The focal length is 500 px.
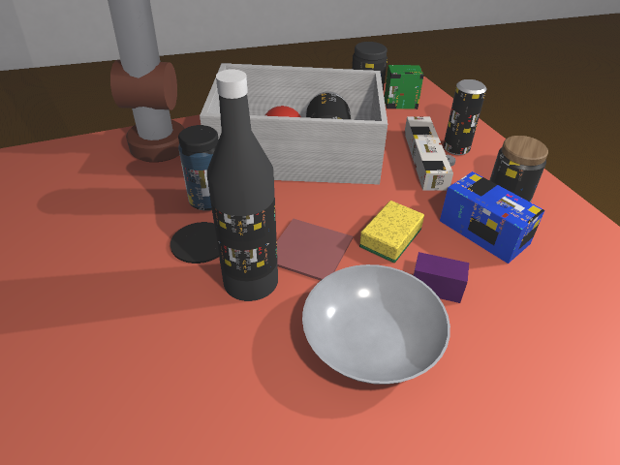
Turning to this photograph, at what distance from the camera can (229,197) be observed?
55.6 centimetres

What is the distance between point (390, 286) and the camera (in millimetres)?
667

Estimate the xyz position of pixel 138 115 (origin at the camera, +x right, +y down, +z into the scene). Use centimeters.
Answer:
(-29.5, -20.1, 87.2)

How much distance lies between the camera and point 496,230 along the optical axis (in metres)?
0.719

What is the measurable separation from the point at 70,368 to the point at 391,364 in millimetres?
379

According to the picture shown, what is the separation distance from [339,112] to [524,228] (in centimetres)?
36.5

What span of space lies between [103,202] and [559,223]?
74.8cm

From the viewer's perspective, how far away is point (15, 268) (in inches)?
28.07

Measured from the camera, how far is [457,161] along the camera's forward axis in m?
0.932

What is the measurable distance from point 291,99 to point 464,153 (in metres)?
0.353

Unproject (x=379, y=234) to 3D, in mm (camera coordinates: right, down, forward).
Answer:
(102, 3, 727)

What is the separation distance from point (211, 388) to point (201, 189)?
0.321 metres

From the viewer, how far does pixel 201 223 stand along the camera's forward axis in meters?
0.783

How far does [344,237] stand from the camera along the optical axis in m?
0.762

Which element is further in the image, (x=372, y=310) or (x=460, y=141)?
(x=460, y=141)

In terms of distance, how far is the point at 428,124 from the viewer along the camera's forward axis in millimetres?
958

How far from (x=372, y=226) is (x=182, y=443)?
387 mm

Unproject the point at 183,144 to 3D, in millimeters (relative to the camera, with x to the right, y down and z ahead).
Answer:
(-183, -127, 732)

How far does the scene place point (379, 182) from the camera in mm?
870
